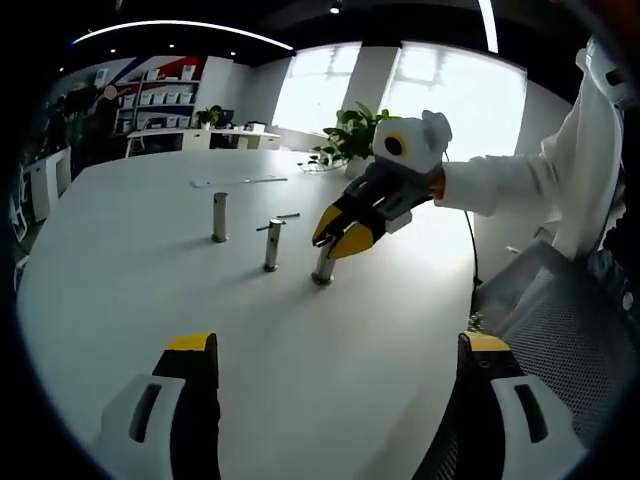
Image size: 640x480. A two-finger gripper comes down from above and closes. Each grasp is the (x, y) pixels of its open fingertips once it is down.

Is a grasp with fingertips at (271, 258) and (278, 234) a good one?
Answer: Yes

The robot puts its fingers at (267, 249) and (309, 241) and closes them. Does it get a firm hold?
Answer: No

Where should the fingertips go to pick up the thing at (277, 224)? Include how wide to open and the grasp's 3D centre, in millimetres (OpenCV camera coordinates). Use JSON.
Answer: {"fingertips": [[254, 242], [293, 249]], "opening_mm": 45, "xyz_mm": [-67, 2, 233]}

